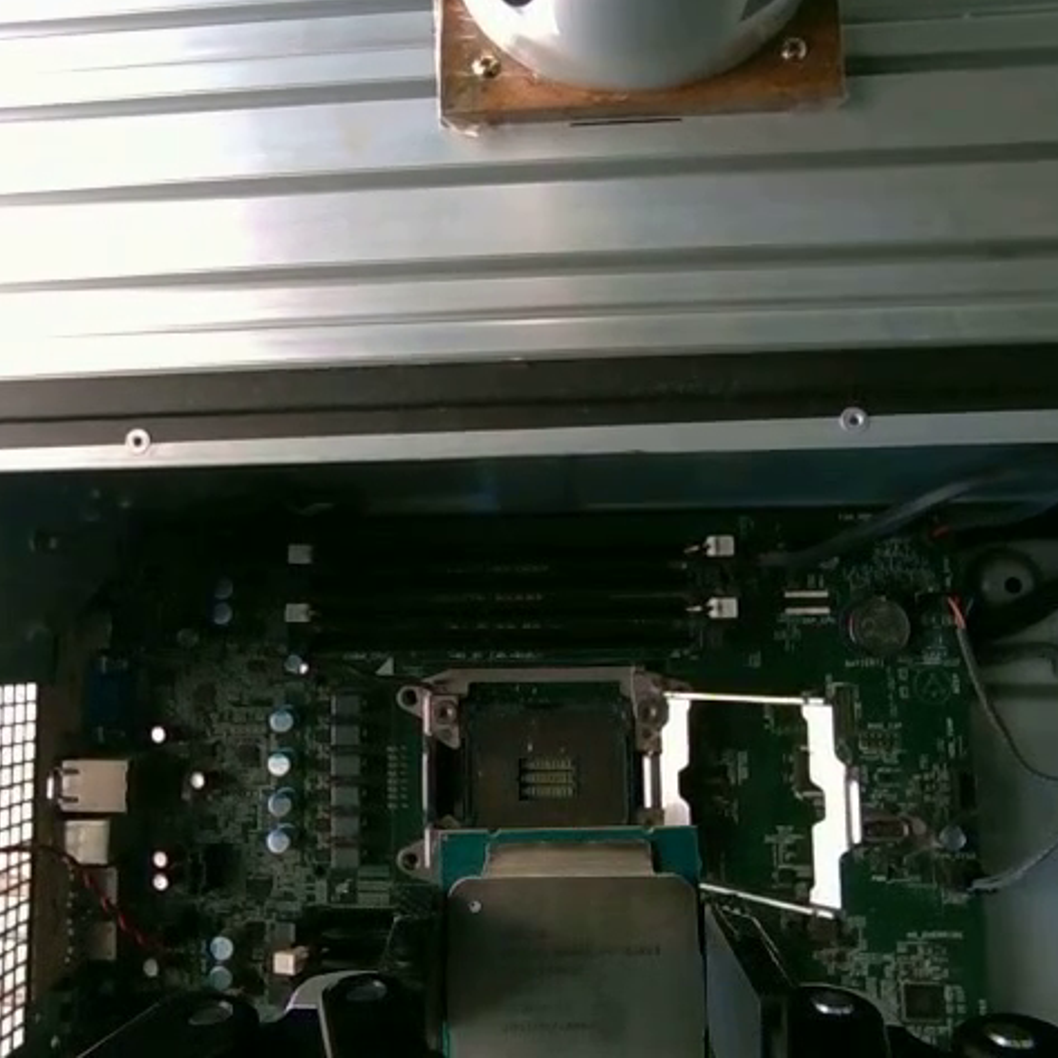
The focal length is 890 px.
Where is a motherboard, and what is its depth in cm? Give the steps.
Location: (278, 667)
Opposite edges: (133, 776), (969, 776)
Size in pixels = 969 - 133 = 836 px
Real size ≈ 28.0 cm
Depth = focal length × real size / size in pixels = 890 × 28.0 / 836 = 29.8 cm
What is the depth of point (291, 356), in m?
0.35
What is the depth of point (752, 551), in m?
0.31
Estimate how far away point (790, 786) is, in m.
0.30
